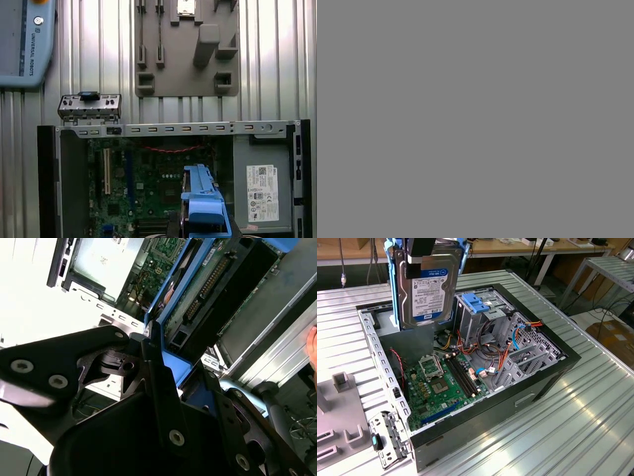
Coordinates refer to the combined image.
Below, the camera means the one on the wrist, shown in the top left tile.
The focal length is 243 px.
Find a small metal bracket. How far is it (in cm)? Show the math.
Position in the image: (88, 105)
Edge pixels: (57, 108), (120, 108)
Size in the image = 120 - 57 = 63 px
Real size ~ 9.0 cm
Depth = focal length * real size / size in the image = 243 * 9.0 / 63 = 34.7 cm
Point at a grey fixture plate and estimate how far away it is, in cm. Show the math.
Position in the image: (186, 40)
Edge pixels: (135, 40), (239, 38)
Size in the image = sqrt((239 - 135)**2 + (40 - 38)**2) = 104 px
Real size ~ 20.1 cm
Depth = focal length * real size / size in the image = 243 * 20.1 / 104 = 47.0 cm
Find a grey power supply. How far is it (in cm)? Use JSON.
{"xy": [263, 192], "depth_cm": 33.1}
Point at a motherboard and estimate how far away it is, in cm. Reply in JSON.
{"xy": [154, 183], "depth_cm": 46.9}
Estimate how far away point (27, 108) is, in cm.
48.0
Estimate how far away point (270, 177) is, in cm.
33.1
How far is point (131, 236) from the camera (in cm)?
46.6
